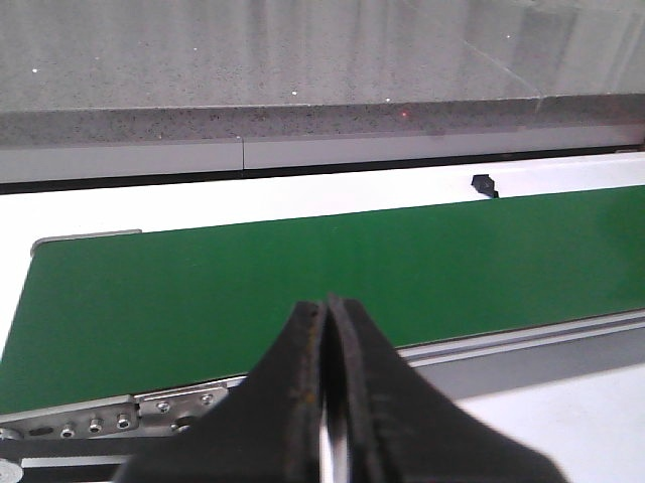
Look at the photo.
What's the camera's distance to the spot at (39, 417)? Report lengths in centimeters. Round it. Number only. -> 27
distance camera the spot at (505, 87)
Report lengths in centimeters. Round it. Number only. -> 67
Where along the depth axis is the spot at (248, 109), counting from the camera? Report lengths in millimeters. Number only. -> 557
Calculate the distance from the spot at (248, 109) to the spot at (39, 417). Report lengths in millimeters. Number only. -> 374
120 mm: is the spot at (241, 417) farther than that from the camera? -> no
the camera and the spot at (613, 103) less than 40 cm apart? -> no
